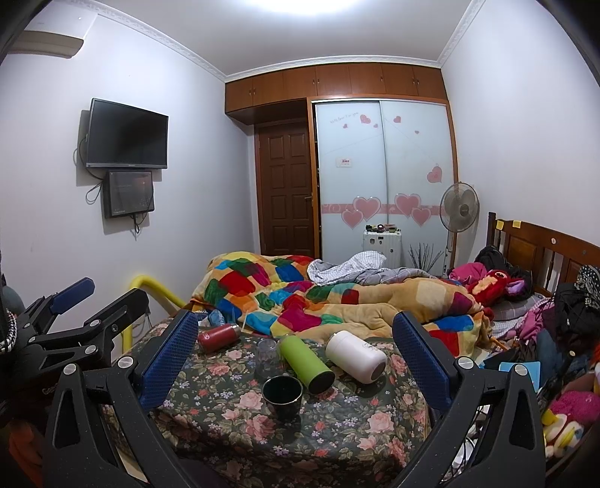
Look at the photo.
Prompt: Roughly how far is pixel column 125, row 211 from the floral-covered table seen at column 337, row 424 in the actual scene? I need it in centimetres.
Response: 153.8 centimetres.

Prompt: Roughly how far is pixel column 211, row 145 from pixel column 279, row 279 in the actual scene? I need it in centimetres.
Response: 177.9 centimetres.

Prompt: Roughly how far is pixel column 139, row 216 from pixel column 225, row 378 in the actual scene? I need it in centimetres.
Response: 138.7 centimetres.

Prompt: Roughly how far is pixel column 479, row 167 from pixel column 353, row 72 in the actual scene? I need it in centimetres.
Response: 162.1 centimetres.

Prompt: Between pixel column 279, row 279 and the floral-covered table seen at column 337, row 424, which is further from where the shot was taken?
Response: Pixel column 279, row 279.

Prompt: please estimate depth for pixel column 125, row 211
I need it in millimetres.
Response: 1189 millimetres.

